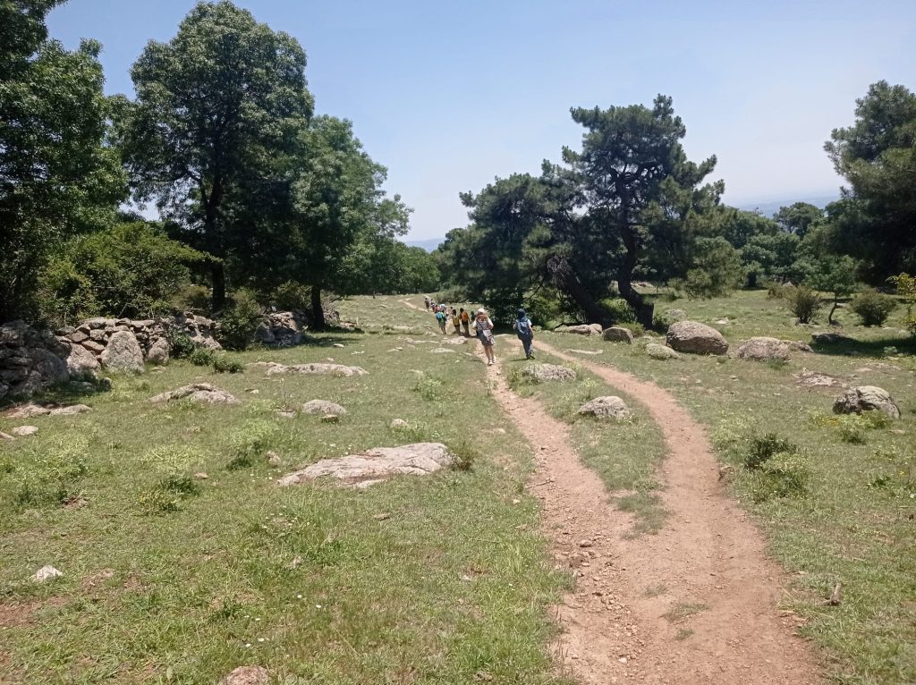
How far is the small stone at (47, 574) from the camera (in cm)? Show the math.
Edge pixels: (32, 579), (61, 571)
Actual size ≈ 36.7 cm
Size in the image = √((61 − 32)² + (579 − 571)²) = 30 px
Focal length ≈ 540 px
Depth = focal length × actual size / size in the image = 540 × 36.7 / 30 = 660.6 cm
